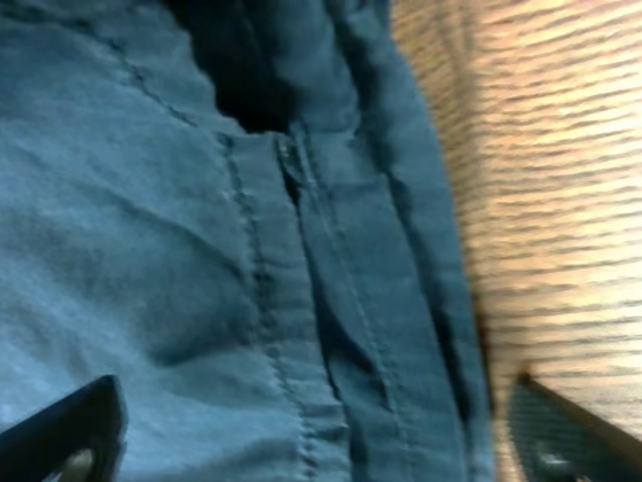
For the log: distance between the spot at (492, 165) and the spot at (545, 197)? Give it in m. 0.011 metres
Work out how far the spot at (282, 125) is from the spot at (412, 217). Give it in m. 0.033 metres
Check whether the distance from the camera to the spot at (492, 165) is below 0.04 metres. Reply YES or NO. NO
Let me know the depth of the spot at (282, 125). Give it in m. 0.090 metres
